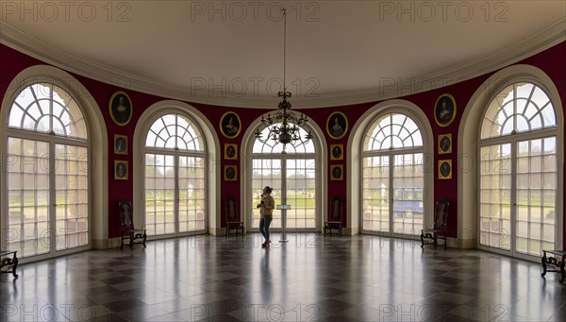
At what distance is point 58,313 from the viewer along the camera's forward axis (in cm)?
482

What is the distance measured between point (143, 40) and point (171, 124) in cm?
412

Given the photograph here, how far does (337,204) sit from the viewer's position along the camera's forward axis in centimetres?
1180

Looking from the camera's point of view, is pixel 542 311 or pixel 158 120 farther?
pixel 158 120

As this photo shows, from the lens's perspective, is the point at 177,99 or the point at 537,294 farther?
the point at 177,99

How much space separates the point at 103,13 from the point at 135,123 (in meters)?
4.19

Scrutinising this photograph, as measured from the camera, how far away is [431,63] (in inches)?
342

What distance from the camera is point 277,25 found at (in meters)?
6.50

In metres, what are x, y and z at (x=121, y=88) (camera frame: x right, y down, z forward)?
(-3.73, -1.68, 9.62)

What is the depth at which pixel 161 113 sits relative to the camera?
1071cm

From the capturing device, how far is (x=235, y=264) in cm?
755

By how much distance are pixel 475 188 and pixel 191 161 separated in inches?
285

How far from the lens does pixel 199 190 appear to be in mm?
11734

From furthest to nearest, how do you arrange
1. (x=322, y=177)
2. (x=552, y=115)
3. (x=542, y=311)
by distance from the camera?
(x=322, y=177) > (x=552, y=115) > (x=542, y=311)

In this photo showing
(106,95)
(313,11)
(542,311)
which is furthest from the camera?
(106,95)

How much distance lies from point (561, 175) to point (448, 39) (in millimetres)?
2966

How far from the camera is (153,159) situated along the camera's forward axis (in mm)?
10742

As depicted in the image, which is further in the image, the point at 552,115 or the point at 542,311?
the point at 552,115

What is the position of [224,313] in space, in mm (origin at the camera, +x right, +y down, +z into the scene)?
(-675, 1766, 4848)

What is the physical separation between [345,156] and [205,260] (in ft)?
17.7

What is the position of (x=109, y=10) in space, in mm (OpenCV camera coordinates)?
(-2494, -2161, 6004)

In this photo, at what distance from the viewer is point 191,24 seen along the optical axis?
6.48 meters

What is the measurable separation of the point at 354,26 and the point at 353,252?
15.3 feet
